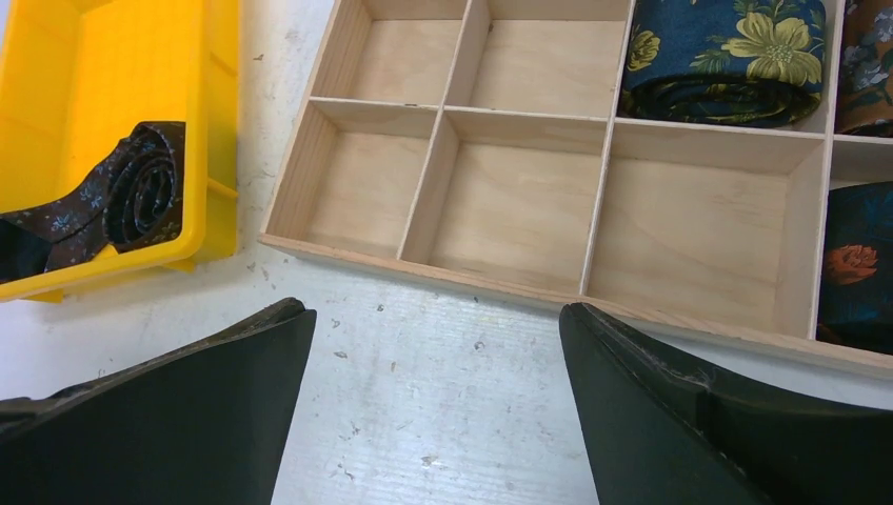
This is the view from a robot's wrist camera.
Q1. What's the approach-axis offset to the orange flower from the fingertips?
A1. 0.049 m

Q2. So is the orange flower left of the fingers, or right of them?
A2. Right

